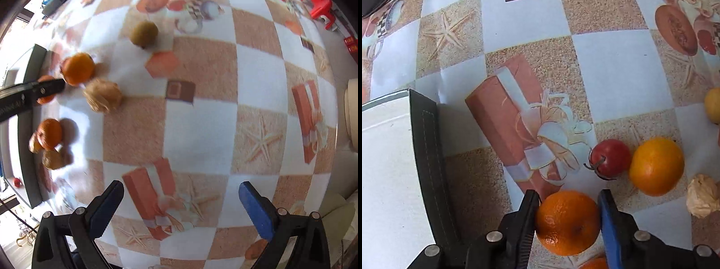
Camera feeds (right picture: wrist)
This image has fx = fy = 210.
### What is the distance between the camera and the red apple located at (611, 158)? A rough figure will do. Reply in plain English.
From where the picture was taken, the red apple located at (611, 158) is about 0.12m away.

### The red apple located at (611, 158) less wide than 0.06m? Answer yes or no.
yes

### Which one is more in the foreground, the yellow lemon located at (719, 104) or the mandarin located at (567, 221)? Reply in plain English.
Depth-wise, of the yellow lemon located at (719, 104) and the mandarin located at (567, 221), the nearer is the mandarin.

